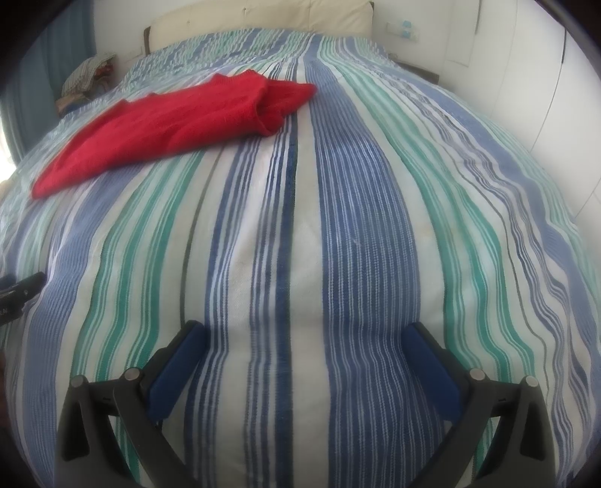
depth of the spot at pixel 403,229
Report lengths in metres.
0.10 m
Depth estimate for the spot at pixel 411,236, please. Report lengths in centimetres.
10 cm
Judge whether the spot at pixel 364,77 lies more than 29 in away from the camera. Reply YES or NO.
NO
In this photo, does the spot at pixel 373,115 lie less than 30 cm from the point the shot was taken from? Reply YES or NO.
YES
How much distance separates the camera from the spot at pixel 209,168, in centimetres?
13 cm
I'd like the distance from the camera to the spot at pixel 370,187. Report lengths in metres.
0.12 m
